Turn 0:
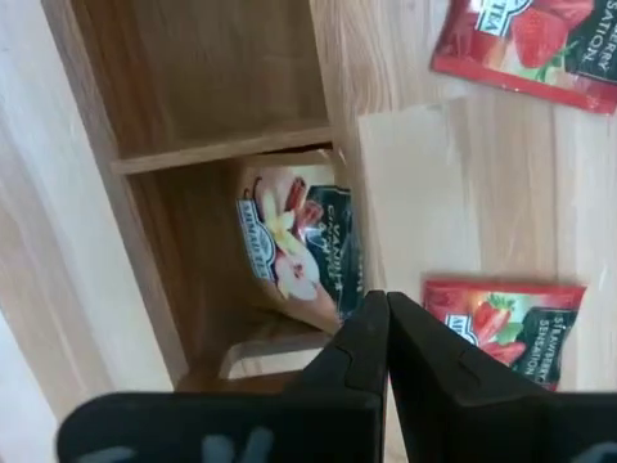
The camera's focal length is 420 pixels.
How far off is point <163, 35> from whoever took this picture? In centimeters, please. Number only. 15.5
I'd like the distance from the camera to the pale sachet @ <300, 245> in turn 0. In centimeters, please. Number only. 14.6
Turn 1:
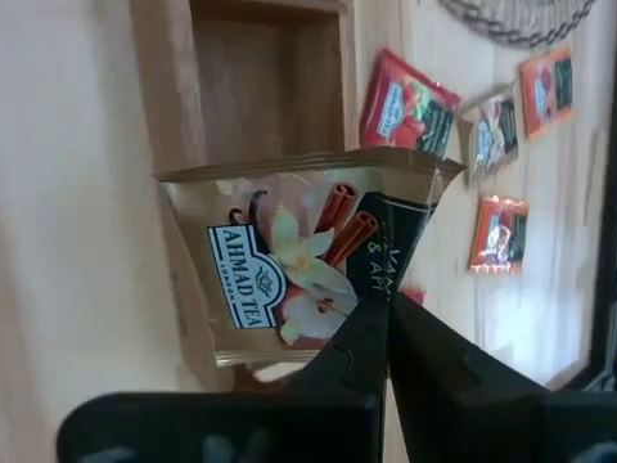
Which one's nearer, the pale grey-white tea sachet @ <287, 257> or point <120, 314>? pale grey-white tea sachet @ <287, 257>
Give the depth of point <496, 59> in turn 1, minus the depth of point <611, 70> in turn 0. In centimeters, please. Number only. 15.7
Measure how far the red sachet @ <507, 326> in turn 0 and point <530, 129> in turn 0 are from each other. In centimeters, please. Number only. 8.9
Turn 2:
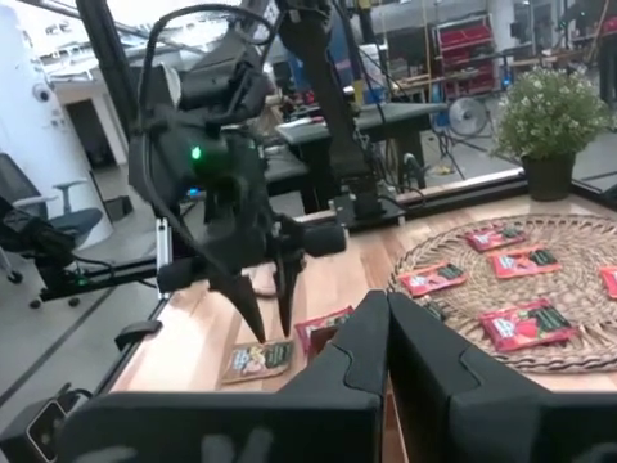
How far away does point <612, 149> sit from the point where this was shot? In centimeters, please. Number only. 328.4
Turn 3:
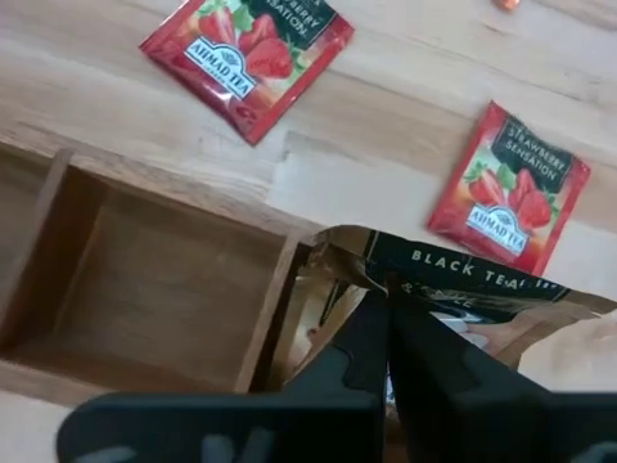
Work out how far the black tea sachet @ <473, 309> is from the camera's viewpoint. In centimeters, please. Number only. 11.1
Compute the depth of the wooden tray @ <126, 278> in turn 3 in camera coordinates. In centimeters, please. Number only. 17.7
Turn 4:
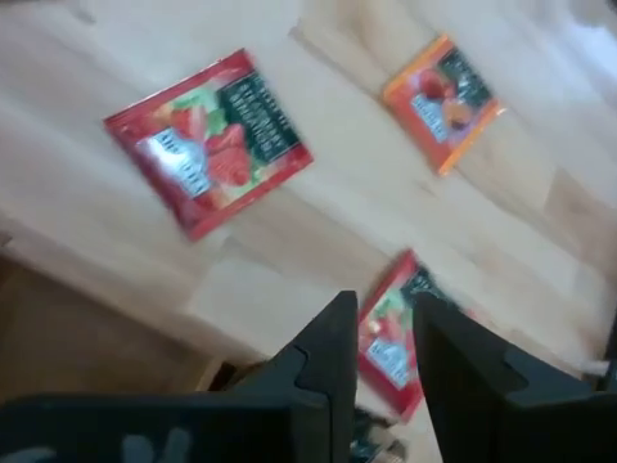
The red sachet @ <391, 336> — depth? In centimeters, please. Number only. 22.9
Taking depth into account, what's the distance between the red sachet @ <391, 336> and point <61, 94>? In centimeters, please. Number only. 19.5
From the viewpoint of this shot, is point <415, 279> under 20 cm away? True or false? False
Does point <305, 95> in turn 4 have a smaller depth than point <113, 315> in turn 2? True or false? True
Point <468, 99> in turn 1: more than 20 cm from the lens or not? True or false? True
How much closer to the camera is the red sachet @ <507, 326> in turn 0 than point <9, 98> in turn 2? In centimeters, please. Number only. 326.4
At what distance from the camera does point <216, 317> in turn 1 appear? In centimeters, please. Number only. 12.3
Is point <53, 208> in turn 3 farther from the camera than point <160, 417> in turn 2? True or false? True
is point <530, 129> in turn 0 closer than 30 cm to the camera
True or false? True
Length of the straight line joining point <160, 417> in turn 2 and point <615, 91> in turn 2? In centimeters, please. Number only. 502.1
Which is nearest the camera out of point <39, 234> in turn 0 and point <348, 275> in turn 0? point <348, 275> in turn 0
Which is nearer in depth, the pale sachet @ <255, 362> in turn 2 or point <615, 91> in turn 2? pale sachet @ <255, 362> in turn 2
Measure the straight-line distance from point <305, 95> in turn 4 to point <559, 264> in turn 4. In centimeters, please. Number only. 22.1
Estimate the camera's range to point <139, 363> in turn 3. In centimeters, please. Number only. 17.3
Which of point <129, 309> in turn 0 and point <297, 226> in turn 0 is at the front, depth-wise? point <297, 226> in turn 0
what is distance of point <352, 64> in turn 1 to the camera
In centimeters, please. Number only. 18.3
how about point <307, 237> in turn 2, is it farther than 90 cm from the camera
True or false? False
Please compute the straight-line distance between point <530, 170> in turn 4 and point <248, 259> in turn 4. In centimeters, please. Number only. 21.4
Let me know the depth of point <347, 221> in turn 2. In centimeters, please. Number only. 78.2
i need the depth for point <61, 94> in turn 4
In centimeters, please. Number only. 18.7
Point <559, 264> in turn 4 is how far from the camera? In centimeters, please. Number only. 29.3
